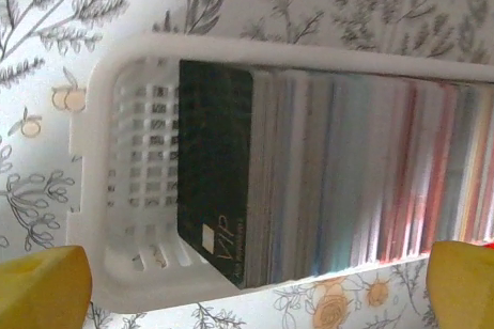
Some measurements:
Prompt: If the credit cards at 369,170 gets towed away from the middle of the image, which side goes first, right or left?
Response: Right

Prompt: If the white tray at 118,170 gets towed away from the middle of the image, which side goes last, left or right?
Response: Right

